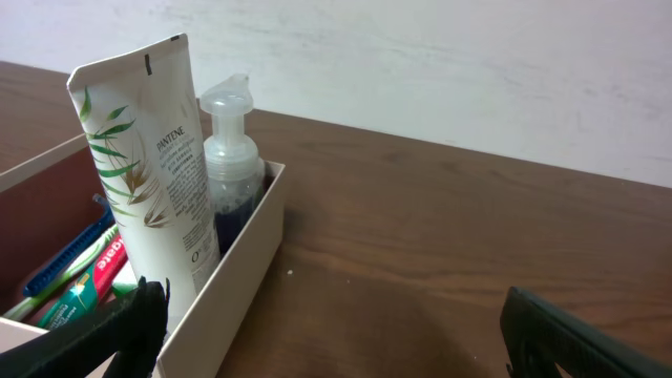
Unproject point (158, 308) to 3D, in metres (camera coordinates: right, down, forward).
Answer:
(-0.048, 0.033, 0.094)

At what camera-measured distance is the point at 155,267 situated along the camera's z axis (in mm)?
169

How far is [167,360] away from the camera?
0.515ft

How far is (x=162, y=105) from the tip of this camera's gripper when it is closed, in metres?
0.118

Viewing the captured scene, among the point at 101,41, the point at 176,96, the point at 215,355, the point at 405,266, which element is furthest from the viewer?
the point at 101,41

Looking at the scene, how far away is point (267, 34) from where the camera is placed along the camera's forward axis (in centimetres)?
52.9

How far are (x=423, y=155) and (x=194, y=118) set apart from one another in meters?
0.417

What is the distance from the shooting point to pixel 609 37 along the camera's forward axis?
1.394 feet

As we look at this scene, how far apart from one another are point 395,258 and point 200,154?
9.34 inches

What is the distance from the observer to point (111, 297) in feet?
0.882

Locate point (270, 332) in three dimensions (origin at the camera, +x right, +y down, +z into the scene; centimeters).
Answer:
(-4.9, 11.5, 26.9)

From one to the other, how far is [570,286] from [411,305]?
181 mm

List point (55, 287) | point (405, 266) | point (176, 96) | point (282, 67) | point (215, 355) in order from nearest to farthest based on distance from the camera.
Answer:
point (176, 96) → point (215, 355) → point (55, 287) → point (405, 266) → point (282, 67)

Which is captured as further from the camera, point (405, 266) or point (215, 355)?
point (405, 266)

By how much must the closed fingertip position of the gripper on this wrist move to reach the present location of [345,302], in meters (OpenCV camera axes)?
(0.012, 0.067, 0.207)

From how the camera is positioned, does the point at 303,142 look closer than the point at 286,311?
No

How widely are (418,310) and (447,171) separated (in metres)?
0.260

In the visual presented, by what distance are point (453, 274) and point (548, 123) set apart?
306 mm

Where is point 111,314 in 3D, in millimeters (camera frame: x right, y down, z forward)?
(-50, 29, 76)

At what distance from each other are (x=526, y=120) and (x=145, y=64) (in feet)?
1.693

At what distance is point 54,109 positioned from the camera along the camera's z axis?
1.747ft

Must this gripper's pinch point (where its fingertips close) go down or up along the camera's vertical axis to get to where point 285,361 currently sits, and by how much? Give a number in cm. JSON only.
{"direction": "down", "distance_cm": 9.4}

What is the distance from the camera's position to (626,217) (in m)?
0.469

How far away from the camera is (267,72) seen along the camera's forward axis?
562mm

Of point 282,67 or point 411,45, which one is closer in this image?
point 411,45

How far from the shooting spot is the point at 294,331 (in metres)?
0.273

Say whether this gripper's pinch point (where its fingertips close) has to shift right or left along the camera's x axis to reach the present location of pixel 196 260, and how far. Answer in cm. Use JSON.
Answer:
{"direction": "left", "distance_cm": 7.4}
